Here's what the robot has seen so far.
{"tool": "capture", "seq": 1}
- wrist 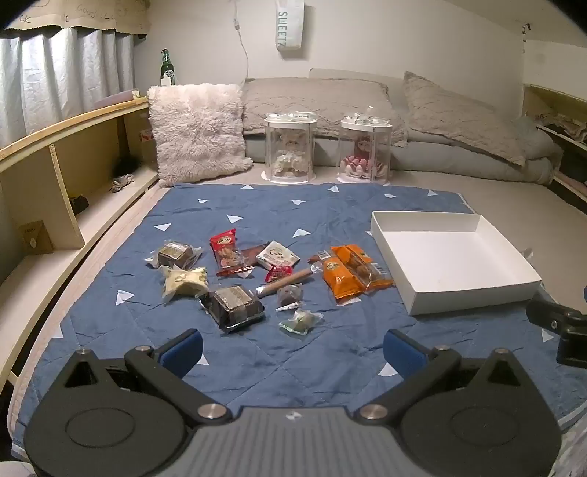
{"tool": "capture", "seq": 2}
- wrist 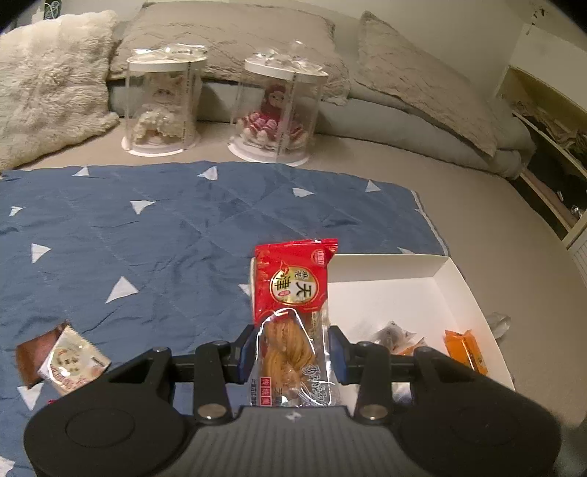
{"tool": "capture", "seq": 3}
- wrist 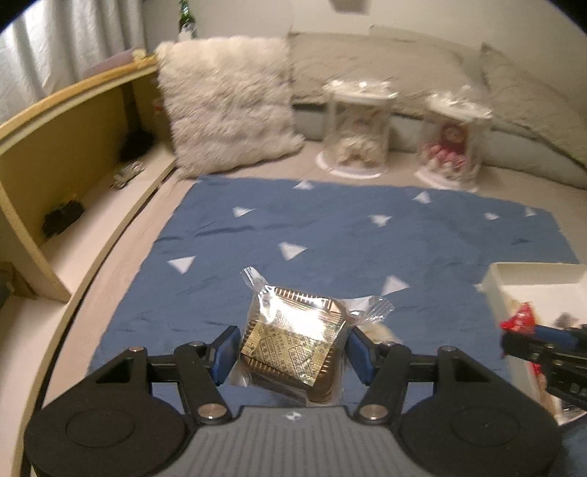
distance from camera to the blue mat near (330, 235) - 47.0 cm.
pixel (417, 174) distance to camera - 67.0 cm.
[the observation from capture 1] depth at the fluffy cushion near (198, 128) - 78.1 cm.
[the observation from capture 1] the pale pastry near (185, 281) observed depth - 41.1 cm.
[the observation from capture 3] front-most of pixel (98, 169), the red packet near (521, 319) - The red packet near (521, 319).
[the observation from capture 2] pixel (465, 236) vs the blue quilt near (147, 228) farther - Pixel (465, 236).
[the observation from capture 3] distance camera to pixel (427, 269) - 41.0 cm.
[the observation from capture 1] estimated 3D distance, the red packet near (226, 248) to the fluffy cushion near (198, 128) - 53.8 cm.
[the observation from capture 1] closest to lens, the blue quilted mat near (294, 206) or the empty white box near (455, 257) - The empty white box.
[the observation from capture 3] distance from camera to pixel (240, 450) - 4.7 cm.
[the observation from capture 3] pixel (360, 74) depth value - 64.5 cm.
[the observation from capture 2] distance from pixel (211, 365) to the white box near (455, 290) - 41.8 cm.
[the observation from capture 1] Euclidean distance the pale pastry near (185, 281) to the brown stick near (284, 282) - 16.3 cm.
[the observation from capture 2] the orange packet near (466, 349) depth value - 31.1 cm.
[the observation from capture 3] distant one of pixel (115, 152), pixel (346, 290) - Pixel (115, 152).
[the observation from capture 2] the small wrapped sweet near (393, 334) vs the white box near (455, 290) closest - The small wrapped sweet.
